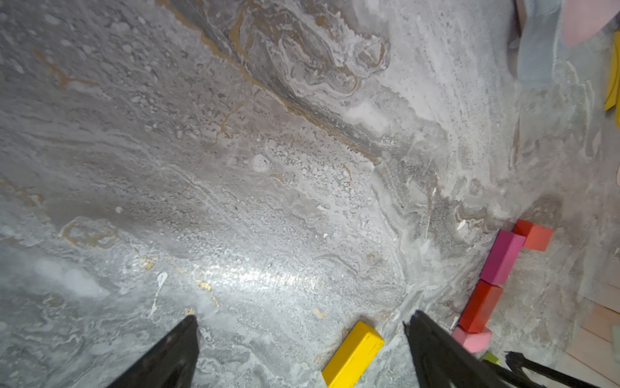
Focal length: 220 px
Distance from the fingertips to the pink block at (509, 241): 27.6 cm.
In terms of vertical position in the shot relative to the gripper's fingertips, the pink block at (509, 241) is further up.
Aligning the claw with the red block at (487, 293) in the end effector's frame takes 21.7 cm right and 12.2 cm down.
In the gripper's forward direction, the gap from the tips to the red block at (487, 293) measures 12.0 cm.
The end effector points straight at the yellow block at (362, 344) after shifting 5.1 cm right and 10.6 cm down.
